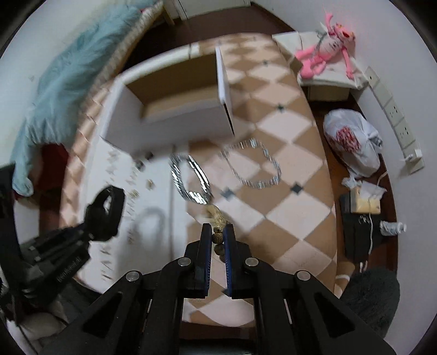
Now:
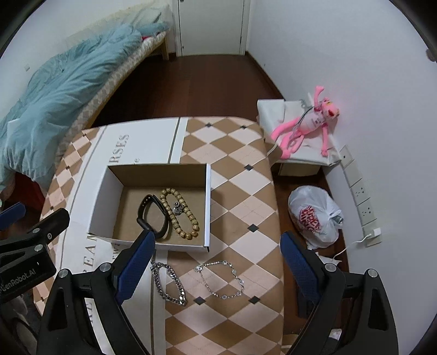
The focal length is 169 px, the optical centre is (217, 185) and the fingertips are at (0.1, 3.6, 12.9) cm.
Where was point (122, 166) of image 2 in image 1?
[138, 80]
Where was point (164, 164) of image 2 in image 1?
[174, 63]
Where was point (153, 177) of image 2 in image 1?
[168, 84]
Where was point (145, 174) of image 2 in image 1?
[160, 81]
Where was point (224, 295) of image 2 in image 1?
[257, 182]
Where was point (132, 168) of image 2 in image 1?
[146, 79]
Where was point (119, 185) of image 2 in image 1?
[138, 102]
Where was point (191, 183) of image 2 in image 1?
[204, 80]
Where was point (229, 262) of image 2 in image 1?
[259, 141]
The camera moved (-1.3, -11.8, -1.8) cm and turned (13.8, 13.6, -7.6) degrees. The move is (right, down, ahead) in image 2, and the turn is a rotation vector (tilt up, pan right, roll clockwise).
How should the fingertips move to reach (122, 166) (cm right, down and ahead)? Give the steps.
In image 1: (138, 80)
Lens distortion: too large to triangulate
Depth by eye ≈ 24.5 cm
Right of the camera ≈ -15.6 cm
Down from the camera ≈ -3.1 cm
Offset = (right, down, depth) − fingertips = (-15.6, -3.1, 24.5) − (0.1, 3.6, 12.9) = (-15.7, -6.7, 11.6) cm
Between the fingers? no
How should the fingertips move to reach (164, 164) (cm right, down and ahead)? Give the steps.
In image 1: (174, 63)
Lens distortion: too large to triangulate
Depth by eye ≈ 24.5 cm
Right of the camera ≈ -8.0 cm
Down from the camera ≈ -3.3 cm
Offset = (right, down, depth) − fingertips = (-8.0, -3.3, 24.5) − (0.1, 3.6, 12.9) = (-8.1, -6.9, 11.6) cm
Between the fingers? no
